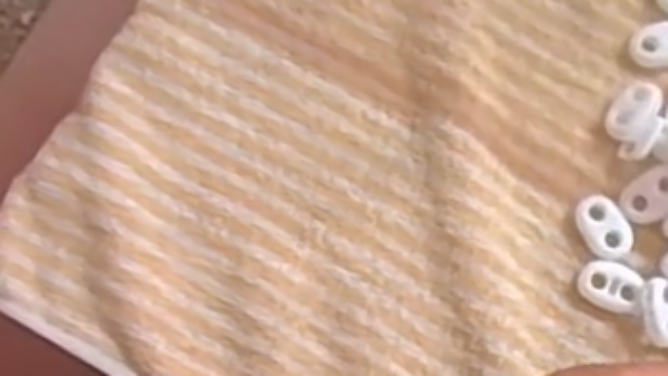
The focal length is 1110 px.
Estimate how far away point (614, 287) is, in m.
0.358
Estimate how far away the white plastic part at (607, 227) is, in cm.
36.7
